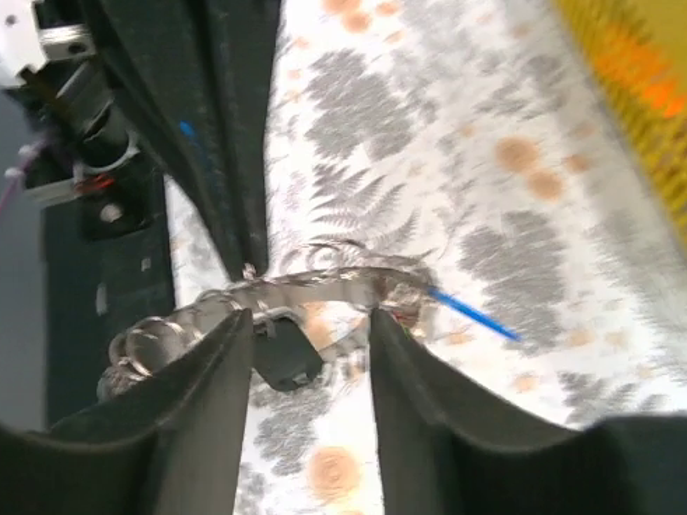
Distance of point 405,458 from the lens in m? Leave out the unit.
0.090
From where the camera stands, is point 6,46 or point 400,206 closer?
point 6,46
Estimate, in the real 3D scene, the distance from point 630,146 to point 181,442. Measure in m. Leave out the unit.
0.528
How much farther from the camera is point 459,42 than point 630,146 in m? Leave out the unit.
0.084
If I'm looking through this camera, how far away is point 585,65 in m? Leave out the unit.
0.546
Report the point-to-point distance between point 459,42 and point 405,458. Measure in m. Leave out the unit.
0.572
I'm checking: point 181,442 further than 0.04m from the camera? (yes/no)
Yes.
